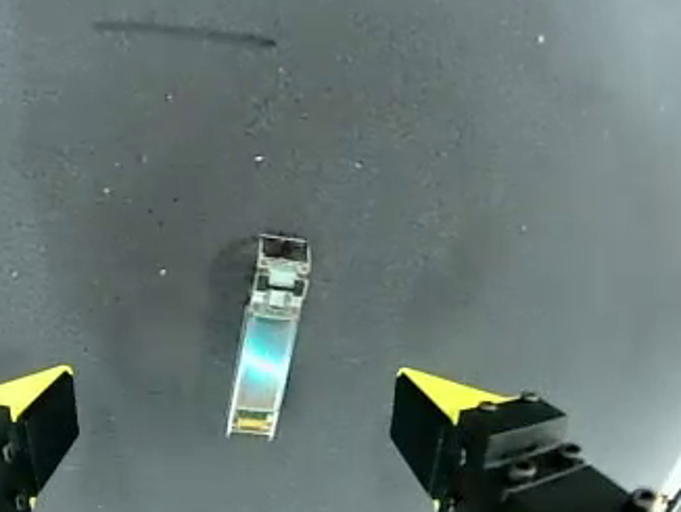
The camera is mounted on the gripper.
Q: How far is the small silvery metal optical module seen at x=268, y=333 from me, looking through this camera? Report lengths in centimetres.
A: 11.6
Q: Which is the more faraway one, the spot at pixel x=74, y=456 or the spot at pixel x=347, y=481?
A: spot at pixel x=347, y=481
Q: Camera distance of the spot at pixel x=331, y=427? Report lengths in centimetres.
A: 13.2
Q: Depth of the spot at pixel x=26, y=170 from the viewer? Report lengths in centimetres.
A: 9.7
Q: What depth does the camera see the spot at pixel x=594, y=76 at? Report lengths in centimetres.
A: 14.5
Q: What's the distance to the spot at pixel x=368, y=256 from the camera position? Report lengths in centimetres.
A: 12.7
